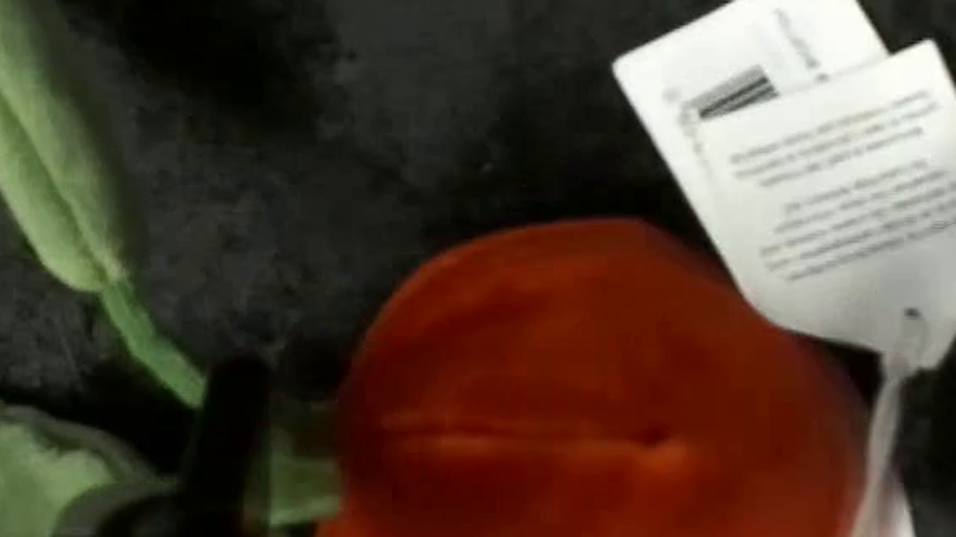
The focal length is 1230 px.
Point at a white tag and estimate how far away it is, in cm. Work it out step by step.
Pixel: (855, 216)
Edges: (812, 87), (914, 369)
Size in pixels = √((914 - 812)² + (369 - 87)²) = 300 px
Physical size ≈ 3.9 cm
Depth = focal length · physical size / size in pixels = 1230 · 3.9 / 300 = 16.0 cm
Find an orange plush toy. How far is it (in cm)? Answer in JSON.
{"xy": [601, 431], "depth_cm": 14.7}
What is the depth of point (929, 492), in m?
0.162
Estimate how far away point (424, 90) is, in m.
0.192
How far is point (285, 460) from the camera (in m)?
0.158
